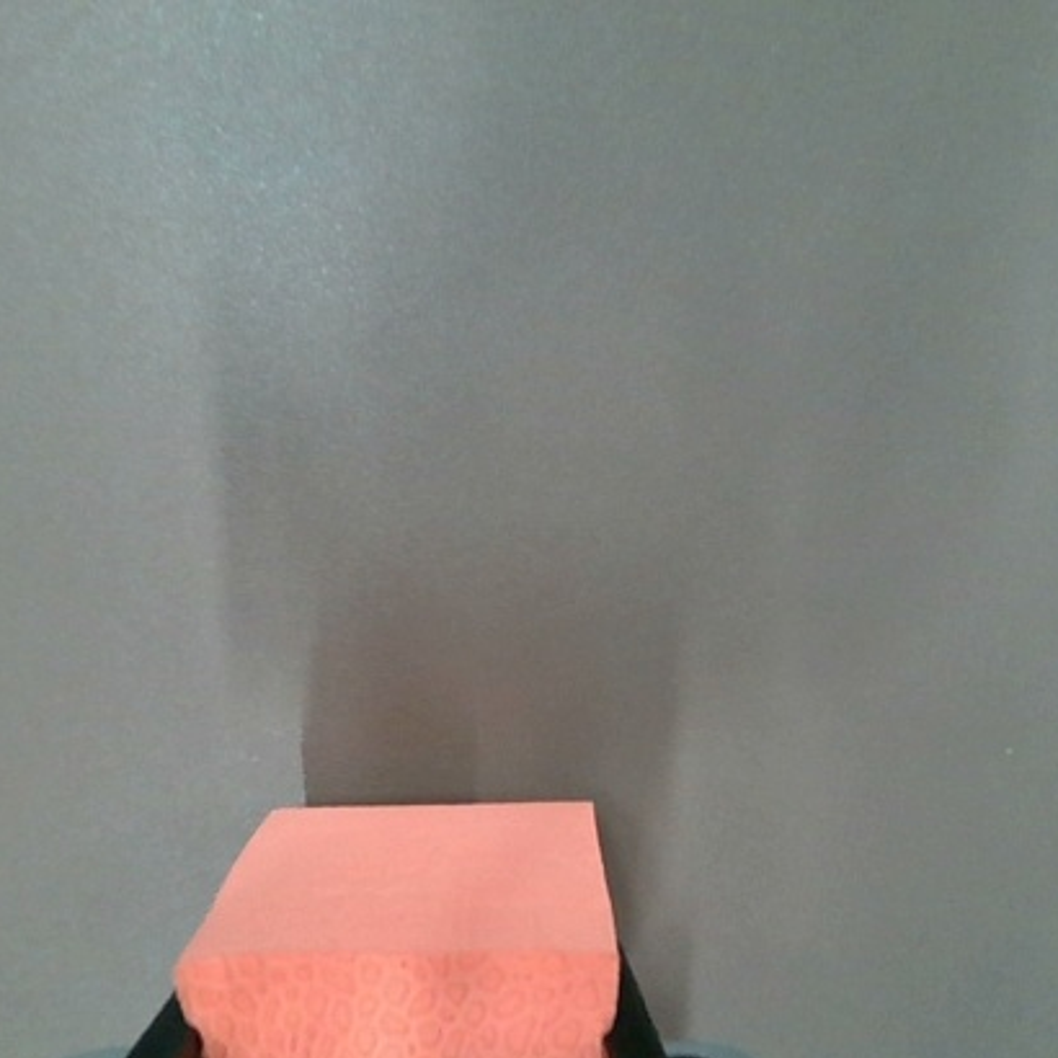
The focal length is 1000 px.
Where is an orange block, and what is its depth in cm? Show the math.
Pixel: (396, 979)
Edge pixels: (189, 1020), (610, 1020)
Span in pixels = 610 - 189 = 421 px
Physical span ~ 5.5 cm
Distance from the camera = focal length * physical span / span in pixels = 1000 * 5.5 / 421 = 13.1 cm
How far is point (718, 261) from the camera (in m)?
0.182
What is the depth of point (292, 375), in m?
0.187
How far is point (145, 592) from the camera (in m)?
0.193
